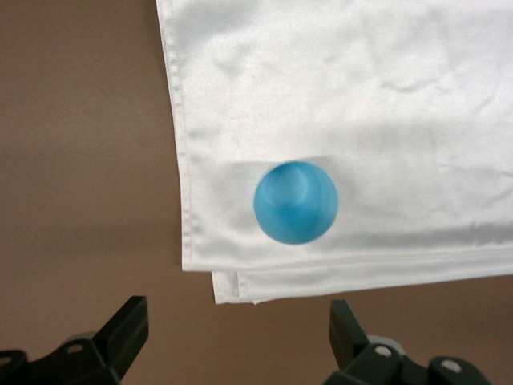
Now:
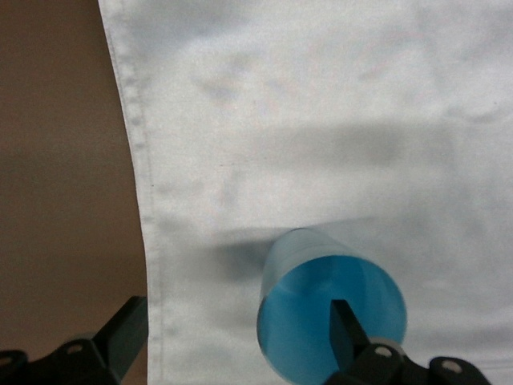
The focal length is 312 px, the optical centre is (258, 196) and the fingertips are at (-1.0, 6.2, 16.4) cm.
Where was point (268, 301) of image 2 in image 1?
[262, 212]
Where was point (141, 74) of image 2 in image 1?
[180, 57]
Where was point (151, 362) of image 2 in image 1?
[184, 249]
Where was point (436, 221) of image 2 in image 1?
[376, 159]
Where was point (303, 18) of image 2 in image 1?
[286, 21]
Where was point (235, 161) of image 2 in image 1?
[240, 116]
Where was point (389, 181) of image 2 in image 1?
[343, 131]
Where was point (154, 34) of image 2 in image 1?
[190, 31]
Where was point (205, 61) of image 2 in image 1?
[221, 49]
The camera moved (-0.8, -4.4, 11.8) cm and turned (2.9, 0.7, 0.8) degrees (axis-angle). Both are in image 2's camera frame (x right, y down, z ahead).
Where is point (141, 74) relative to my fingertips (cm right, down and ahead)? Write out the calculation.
Match in image 1: (180, 57)
Lens distortion: small
With the camera's turn undone = (180, 57) rotated by (-2.9, -0.7, -0.8) degrees = (176, 76)
Parallax in x = 176 − 141 = 35 px
Pixels from centre = 176 − 258 = -82 px
Depth = (focal length × move right − pixels from centre × move ahead) ÷ parallax = (312 × (-0.8) − (-82) × 11.8) ÷ 35 = (-249.6 − (-967.6)) ÷ 35 = 718 ÷ 35 = 20.5 cm
Right of the camera = (x − centre x) × depth ÷ focal length = (141 − 258) × 20.5 ÷ 312 = -7.7 cm
Down from the camera = (y − centre y) × depth ÷ focal length = (74 − 196) × 20.5 ÷ 312 = -8.0 cm
Offset = (right, down, depth) − fingertips = (-7.7, -8.0, 20.5) − (-1.0, 6.2, 16.4) = (-6.7, -14.2, 4.1) cm
Between the fingers? no
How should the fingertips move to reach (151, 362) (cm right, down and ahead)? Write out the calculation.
Match in image 1: (184, 249)
Lens distortion: small
With the camera's turn undone = (184, 249) rotated by (-2.9, -0.7, -0.8) degrees = (180, 267)
Parallax in y = 267 − 362 = -95 px
Pixels from centre = 267 − 196 = 71 px
Depth = (focal length × move down − pixels from centre × move ahead) ÷ parallax = (312 × (-4.4) − 71 × 11.8) ÷ (-95) = (-1372.8 − 837.8) ÷ (-95) = -2210.6 ÷ (-95) = 23.3 cm
Right of the camera ≈ -8.2 cm
Down from the camera ≈ 12.6 cm
Offset = (right, down, depth) − fingertips = (-8.2, 12.6, 23.3) − (-1.0, 6.2, 16.4) = (-7.2, 6.4, 6.9) cm
Between the fingers? no
